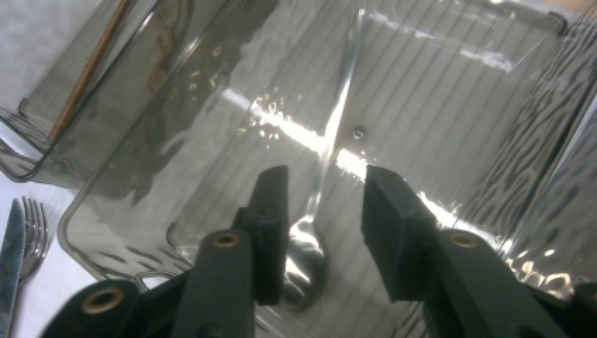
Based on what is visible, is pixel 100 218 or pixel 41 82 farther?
pixel 41 82

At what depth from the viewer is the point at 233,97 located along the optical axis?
0.629 feet

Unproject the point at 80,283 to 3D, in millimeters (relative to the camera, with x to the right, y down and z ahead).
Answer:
(-150, 80, 210)

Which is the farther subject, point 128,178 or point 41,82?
point 41,82

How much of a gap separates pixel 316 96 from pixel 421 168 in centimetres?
8.3

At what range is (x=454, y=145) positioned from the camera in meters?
0.185

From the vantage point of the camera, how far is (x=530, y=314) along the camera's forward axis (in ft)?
0.159

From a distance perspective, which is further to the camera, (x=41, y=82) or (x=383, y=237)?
(x=41, y=82)

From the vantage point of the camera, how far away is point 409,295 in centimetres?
7.8

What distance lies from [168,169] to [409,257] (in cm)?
14.3

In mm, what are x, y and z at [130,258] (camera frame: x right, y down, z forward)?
(-84, 45, 153)

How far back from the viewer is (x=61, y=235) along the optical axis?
13.2 centimetres

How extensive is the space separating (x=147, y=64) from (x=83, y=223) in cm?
8.7

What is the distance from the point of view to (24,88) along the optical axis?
0.253 metres

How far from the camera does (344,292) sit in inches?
6.94

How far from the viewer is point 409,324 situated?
16.7 centimetres

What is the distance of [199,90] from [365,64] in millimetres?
112

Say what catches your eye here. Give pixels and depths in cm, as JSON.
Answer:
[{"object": "spoon", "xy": [310, 247], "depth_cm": 18.6}]
